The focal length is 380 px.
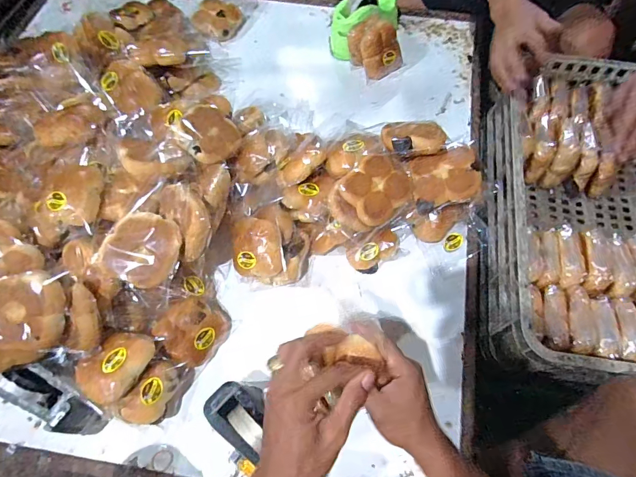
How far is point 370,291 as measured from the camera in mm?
720

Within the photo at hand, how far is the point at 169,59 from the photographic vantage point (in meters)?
0.833

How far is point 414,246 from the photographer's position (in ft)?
2.428

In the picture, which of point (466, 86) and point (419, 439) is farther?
point (466, 86)

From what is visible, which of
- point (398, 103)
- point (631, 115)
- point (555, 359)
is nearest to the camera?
point (555, 359)

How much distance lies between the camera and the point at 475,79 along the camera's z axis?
3.009 ft

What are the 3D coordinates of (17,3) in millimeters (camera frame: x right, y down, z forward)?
(-769, -600, 1051)

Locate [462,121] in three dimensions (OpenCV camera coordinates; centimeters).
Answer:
(33.7, -26.7, 87.1)

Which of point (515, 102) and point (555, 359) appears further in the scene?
point (515, 102)

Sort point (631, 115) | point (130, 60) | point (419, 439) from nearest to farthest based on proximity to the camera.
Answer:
point (419, 439) → point (631, 115) → point (130, 60)

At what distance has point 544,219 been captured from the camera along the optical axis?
0.725 meters

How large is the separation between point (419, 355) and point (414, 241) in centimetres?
22.1

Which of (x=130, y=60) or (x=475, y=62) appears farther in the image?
(x=475, y=62)

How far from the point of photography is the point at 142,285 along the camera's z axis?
1.968 feet

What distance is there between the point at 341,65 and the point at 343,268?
54.7cm

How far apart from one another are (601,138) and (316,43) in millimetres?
699

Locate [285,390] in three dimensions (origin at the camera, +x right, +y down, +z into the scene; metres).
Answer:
(-0.029, 0.141, 0.340)

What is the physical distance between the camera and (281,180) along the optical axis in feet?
2.323

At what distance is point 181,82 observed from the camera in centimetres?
88.8

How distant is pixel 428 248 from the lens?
0.743 metres

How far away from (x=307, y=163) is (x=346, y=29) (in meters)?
0.425

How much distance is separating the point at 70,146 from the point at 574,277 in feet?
2.823

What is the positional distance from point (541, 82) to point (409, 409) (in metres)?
0.685
